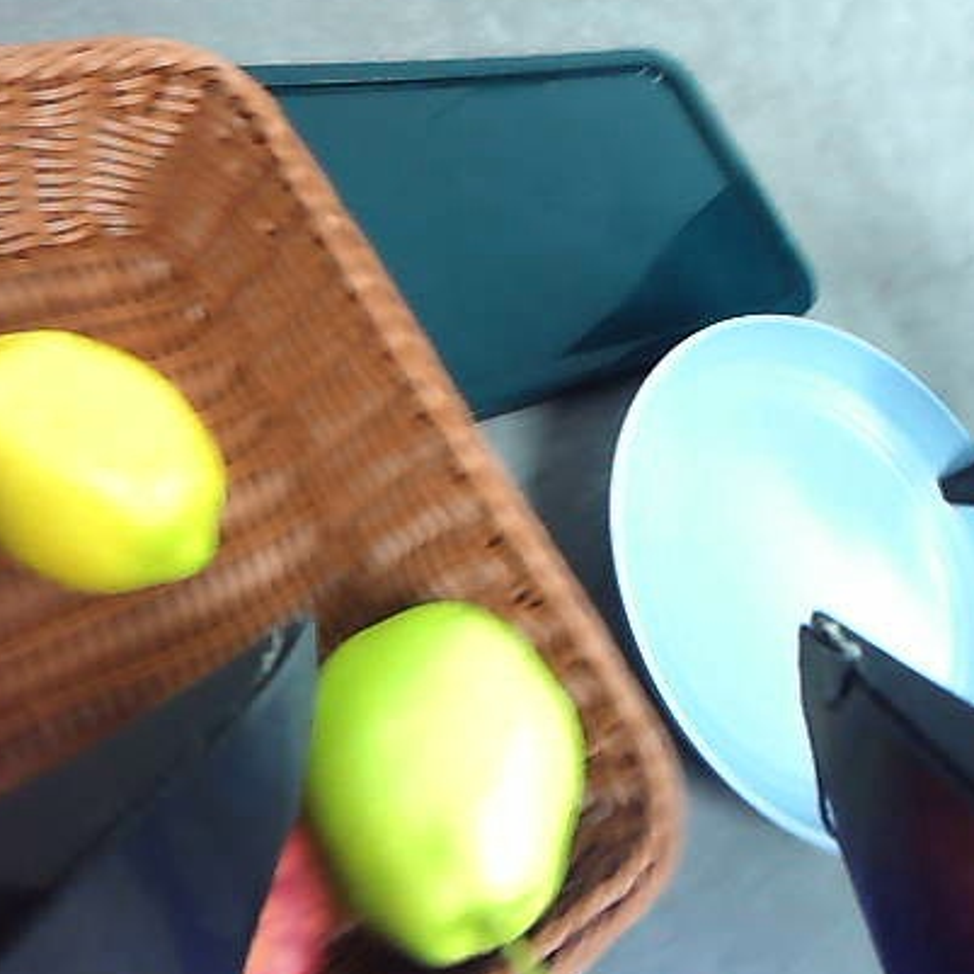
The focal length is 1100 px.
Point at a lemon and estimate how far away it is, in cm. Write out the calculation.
Pixel: (76, 459)
Edge pixels: (0, 544), (166, 378)
Size in the image = sqrt((166 - 0)^2 + (544 - 378)^2) = 235 px
Physical size: about 5.8 cm
Distance from the camera = focal length * physical size / size in the image = 1100 * 5.8 / 235 = 27.1 cm
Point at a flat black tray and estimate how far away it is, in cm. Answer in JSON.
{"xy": [495, 212], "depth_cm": 46.3}
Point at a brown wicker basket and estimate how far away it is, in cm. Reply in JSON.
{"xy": [56, 161], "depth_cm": 34.2}
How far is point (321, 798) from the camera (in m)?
0.265
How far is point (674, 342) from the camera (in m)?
0.477
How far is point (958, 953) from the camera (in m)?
0.094
